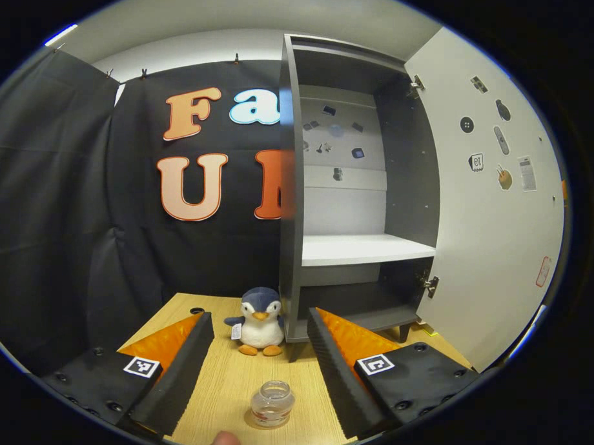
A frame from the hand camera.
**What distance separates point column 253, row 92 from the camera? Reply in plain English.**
The depth is 0.802 m.

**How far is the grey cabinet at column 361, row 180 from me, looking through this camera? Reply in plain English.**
The depth is 0.669 m.

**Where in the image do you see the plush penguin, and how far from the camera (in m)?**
column 260, row 322, 0.445 m

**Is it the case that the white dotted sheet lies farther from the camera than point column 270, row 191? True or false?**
I can't see the white dotted sheet here.

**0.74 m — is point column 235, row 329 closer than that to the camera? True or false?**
True

